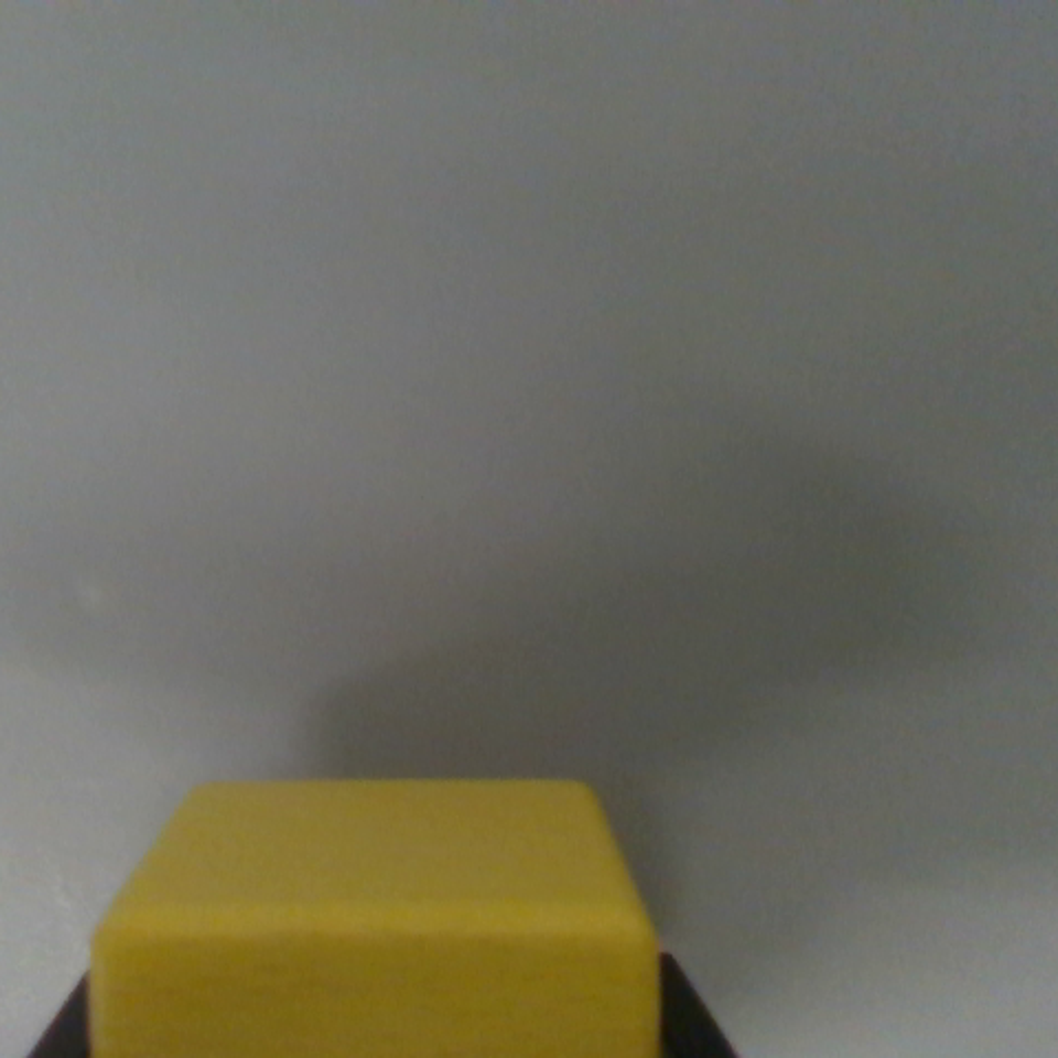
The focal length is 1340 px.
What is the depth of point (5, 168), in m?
0.164
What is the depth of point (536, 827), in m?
0.126
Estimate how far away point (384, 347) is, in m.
0.162
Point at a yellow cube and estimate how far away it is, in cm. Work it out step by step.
Pixel: (300, 920)
Opposite edges: (104, 919), (646, 919)
Span in the image = 646 - 104 = 542 px
Physical span: about 4.1 cm
Depth = focal length * physical span / span in the image = 1340 * 4.1 / 542 = 10.1 cm
